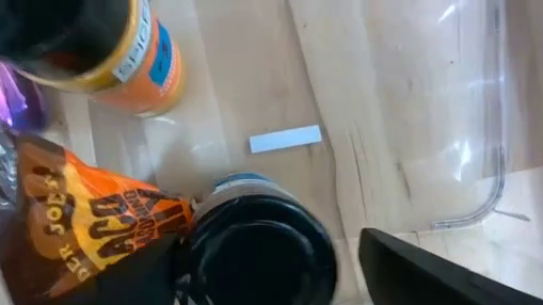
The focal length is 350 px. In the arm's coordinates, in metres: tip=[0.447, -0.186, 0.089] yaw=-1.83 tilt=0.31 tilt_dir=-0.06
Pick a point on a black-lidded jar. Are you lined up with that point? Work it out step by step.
Black-lidded jar: at (258, 271)
Spot straight below the gripper: (279, 248)
Gap right in the image ≈ -0.006 m
Gap up in the image ≈ -0.003 m
Image right, in the arm's axes = (cos(yaw), sin(yaw)) = (cos(-1.83), sin(-1.83)) = (-0.256, -0.967)
Image up, in the arm's axes = (-sin(yaw), cos(yaw)) = (0.967, -0.256)
Move = gap right × image right + gap up × image up = -0.006 × (-0.256, -0.967) + (-0.003) × (0.967, -0.256) = (-0.001, 0.007) m
New position = tip + move = (0.447, -0.186) + (-0.001, 0.007) = (0.446, -0.179) m
Length of the move = √((-0.001)² + 0.007²) = 0.007 m
Lined up (within 0.02 m)? 0.007 < 0.02, so yes
